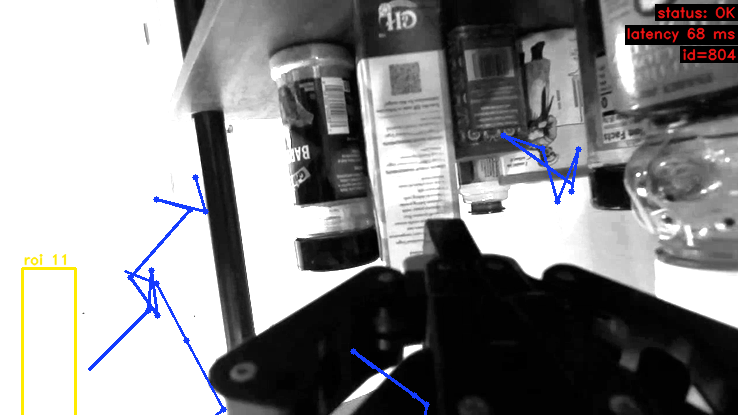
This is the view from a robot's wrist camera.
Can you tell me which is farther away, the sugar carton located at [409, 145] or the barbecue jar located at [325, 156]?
the barbecue jar
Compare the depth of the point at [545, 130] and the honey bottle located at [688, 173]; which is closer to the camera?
the honey bottle located at [688, 173]
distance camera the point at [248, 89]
around 341 millimetres
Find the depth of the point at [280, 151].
around 1366 millimetres
